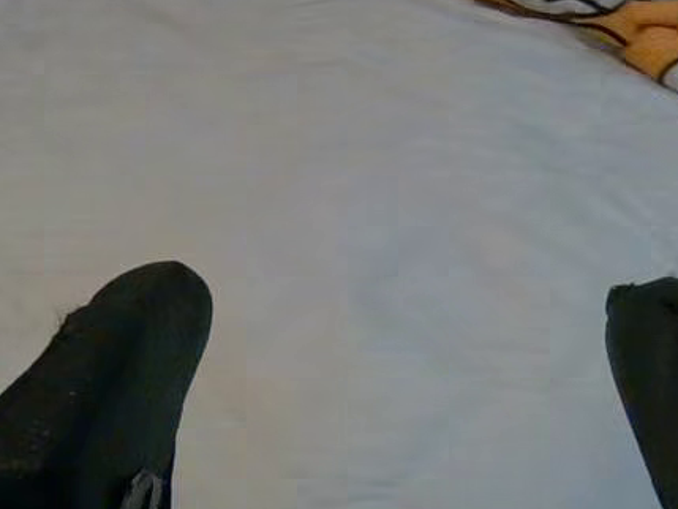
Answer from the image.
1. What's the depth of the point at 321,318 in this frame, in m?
0.358
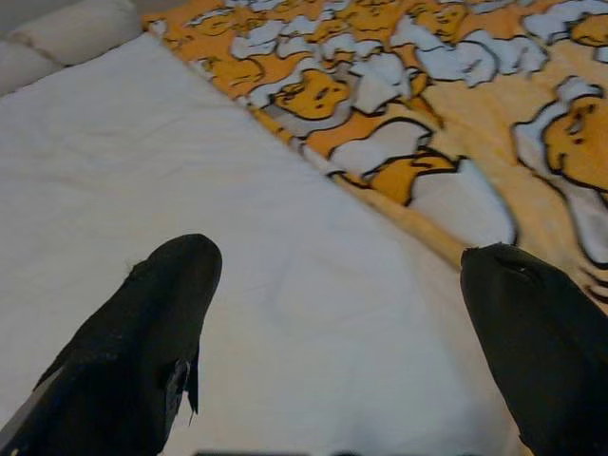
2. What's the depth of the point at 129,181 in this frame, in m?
0.521
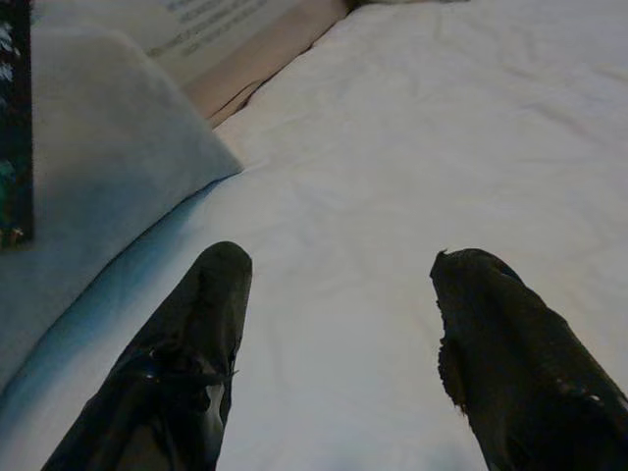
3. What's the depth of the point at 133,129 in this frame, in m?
0.365
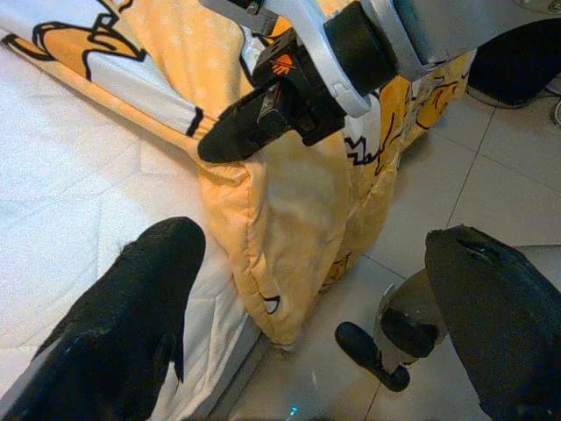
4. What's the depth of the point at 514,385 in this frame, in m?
0.064
